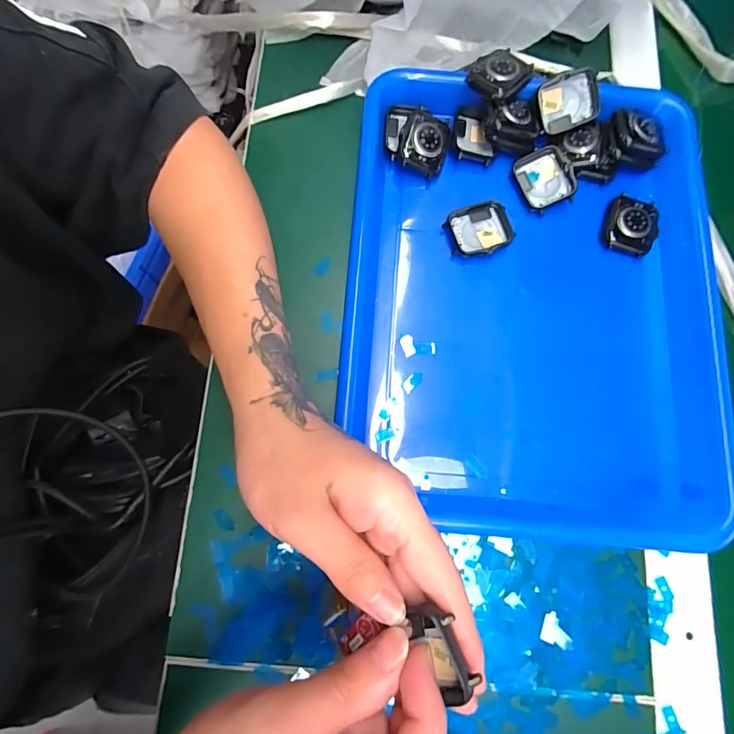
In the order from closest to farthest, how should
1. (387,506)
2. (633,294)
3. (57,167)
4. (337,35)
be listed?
(387,506) < (57,167) < (633,294) < (337,35)

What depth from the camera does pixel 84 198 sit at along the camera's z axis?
0.847ft

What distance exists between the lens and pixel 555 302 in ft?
1.015

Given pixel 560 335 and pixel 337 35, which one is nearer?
pixel 560 335

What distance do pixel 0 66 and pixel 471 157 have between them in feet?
0.937

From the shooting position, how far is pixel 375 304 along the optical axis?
302 mm

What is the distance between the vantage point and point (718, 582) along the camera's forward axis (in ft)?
5.468

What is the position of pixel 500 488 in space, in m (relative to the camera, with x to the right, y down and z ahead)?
(0.088, 0.081, 0.274)

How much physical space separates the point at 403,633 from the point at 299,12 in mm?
424

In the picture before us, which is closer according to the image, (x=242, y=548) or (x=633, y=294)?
(x=242, y=548)

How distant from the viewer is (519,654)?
257mm

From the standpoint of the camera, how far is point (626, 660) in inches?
10.18

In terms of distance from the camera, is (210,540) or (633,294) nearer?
(210,540)

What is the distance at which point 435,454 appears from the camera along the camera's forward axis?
0.280 metres

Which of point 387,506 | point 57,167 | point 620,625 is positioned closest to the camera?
point 387,506

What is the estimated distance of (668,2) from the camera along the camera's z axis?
363 millimetres

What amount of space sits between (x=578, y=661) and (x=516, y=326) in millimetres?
217

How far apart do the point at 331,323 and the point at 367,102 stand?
6.96 inches

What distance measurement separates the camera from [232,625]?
0.256m

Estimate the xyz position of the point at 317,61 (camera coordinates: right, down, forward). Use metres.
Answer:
(-0.045, -0.275, 0.369)

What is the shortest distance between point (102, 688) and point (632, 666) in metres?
0.410

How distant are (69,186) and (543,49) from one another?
373 mm

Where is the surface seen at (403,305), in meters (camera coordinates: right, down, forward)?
(0.026, -0.045, 0.302)
